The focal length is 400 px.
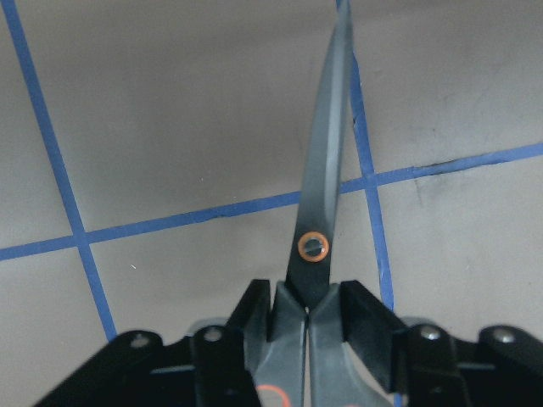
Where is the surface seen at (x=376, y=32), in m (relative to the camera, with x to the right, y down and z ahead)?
(0.073, -0.128, 0.298)

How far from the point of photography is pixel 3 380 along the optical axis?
0.34 m

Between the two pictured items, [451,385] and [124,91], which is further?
[124,91]

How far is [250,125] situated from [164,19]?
98 mm

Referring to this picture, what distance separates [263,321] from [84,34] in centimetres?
26.5

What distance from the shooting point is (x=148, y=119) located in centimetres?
30.4

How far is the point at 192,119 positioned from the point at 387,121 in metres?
0.15

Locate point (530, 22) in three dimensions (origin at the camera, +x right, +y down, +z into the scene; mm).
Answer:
(192, -138, 301)

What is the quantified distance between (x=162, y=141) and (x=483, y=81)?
0.831ft

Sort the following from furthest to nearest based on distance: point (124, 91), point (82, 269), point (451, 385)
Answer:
point (82, 269), point (124, 91), point (451, 385)

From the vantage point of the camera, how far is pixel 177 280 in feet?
1.08

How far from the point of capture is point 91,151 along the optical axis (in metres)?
0.31

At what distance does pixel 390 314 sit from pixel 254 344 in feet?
0.14

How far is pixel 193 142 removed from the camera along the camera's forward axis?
12.15 inches

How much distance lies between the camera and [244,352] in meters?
0.11

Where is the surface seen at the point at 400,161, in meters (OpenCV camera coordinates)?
(0.097, -0.033, 0.318)

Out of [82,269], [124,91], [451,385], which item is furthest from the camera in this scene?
[82,269]

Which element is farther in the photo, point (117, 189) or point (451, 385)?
point (117, 189)

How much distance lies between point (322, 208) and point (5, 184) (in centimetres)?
28.3

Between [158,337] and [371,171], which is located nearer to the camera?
[158,337]

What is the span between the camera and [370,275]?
0.34 m

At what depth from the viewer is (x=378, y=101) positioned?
12.11 inches

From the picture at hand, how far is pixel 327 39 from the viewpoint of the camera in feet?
0.98
